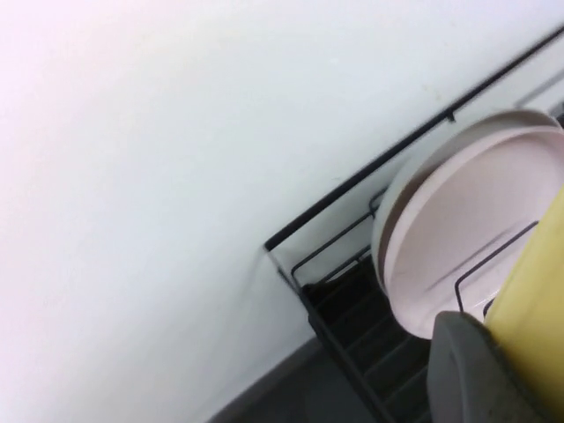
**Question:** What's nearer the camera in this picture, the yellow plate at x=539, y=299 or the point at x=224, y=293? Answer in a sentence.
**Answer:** The yellow plate at x=539, y=299 is nearer the lens.

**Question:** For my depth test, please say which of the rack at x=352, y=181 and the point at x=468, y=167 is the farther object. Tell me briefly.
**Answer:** the rack at x=352, y=181

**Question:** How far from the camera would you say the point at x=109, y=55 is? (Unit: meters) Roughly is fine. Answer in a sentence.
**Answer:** The point at x=109, y=55 sits about 0.35 meters away.

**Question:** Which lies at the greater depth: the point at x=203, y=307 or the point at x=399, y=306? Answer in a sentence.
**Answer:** It would be the point at x=203, y=307.

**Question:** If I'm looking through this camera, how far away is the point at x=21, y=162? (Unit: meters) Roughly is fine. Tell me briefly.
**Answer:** Roughly 0.36 meters.

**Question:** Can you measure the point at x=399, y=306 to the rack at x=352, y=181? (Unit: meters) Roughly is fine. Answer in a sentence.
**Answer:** I'd say 0.14 meters.

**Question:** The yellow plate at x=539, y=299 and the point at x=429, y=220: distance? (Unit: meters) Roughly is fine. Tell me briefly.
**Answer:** roughly 0.32 meters

